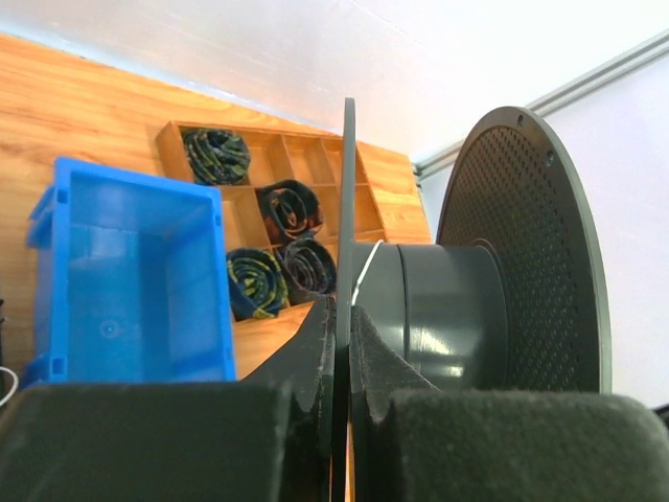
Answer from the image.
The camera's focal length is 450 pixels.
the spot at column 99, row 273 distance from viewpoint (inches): 18.7
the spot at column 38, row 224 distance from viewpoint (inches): 15.6
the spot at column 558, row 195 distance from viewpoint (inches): 5.2
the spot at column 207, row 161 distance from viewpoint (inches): 21.7
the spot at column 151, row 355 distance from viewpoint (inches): 19.0
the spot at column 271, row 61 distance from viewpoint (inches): 25.0
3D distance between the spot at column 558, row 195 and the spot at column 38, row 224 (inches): 16.5
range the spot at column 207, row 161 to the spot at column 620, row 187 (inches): 27.6
